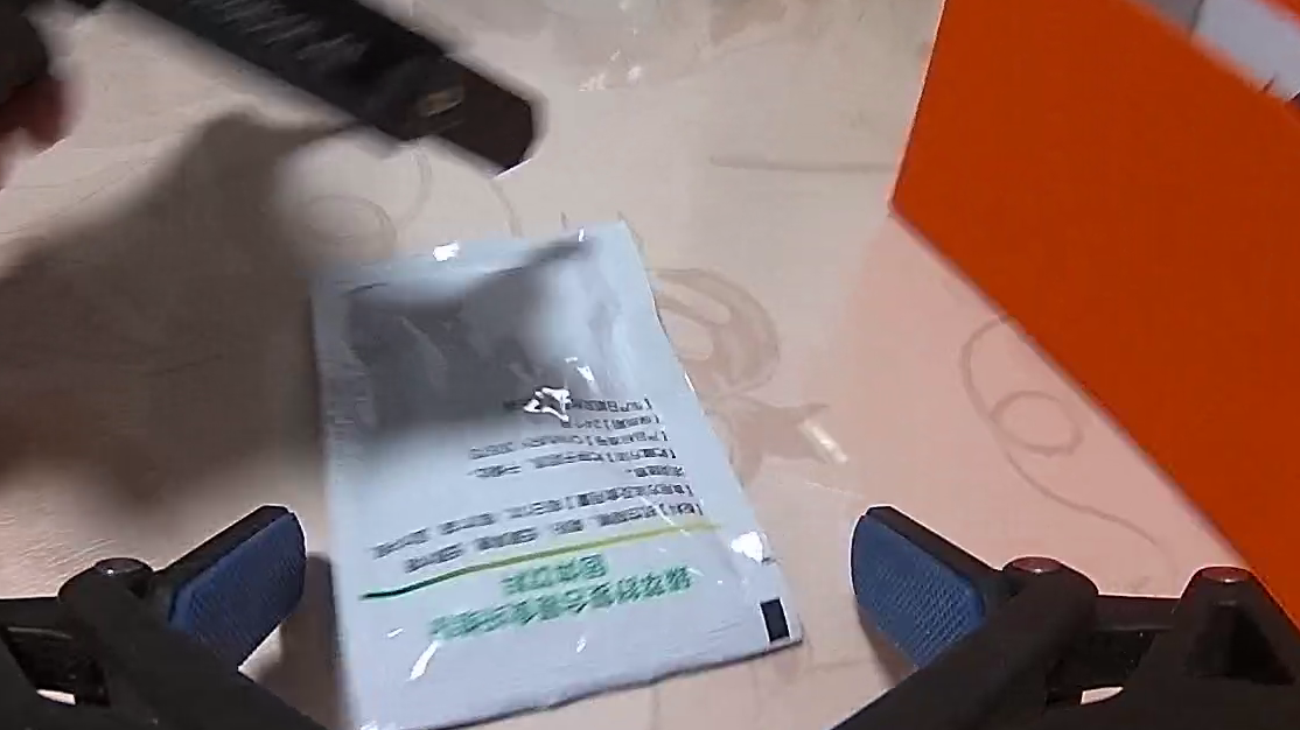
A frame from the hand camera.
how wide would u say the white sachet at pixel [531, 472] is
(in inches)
Just about 3.3 inches.
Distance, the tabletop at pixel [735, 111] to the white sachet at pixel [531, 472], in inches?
6.7 inches
